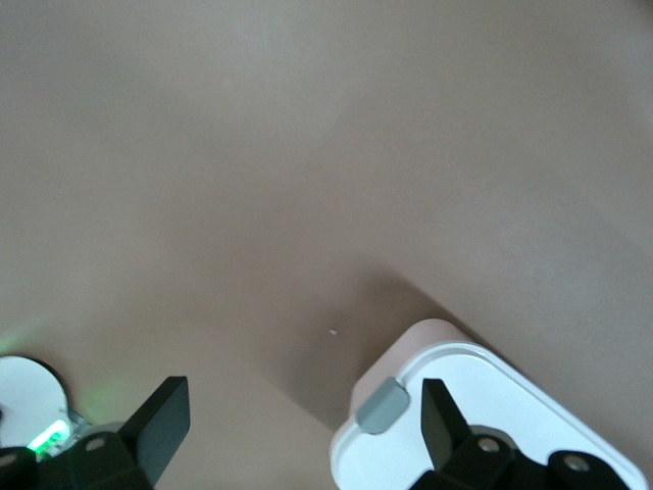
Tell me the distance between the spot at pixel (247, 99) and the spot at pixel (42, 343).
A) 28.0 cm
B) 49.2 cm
B) 49.2 cm
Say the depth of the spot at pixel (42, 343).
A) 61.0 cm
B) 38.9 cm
A) 61.0 cm
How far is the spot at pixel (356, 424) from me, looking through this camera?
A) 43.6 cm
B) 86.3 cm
A) 43.6 cm
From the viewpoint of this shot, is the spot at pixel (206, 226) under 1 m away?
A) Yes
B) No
A) Yes
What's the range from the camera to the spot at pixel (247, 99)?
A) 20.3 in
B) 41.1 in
A) 20.3 in
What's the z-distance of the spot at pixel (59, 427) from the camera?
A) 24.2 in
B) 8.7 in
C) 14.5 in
A) 24.2 in
